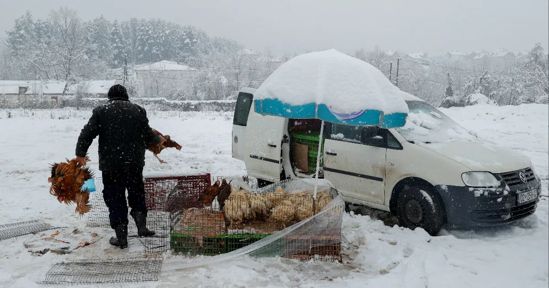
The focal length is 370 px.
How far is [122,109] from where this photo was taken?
444 centimetres

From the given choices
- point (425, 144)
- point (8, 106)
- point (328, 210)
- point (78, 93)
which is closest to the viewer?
point (328, 210)

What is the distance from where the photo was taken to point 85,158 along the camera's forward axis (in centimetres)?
454

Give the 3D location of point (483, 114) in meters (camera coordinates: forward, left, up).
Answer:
(24.03, -13.39, 1.86)

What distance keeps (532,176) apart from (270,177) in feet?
12.9

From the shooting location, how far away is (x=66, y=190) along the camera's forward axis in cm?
440

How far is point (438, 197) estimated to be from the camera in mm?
4836

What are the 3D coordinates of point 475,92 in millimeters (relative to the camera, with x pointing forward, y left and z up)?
(43625, -23343, 5989)

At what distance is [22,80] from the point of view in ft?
64.0

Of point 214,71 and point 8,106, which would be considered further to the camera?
point 214,71

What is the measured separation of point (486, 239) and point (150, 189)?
4.44 metres

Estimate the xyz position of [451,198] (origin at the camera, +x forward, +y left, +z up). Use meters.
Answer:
(4.68, -2.21, -0.68)

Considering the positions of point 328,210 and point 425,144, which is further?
point 425,144

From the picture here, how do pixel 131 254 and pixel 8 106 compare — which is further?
pixel 8 106

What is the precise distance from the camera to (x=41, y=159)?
10.4m

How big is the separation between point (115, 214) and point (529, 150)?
1316cm

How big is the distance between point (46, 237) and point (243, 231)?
2.63 meters

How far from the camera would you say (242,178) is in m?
5.42

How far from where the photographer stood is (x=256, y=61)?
5475 cm

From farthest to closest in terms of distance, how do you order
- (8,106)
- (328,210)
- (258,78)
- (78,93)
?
(258,78), (78,93), (8,106), (328,210)

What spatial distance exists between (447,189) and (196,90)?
51.0m

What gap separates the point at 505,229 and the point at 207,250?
391 centimetres

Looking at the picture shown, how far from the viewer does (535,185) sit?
487 centimetres
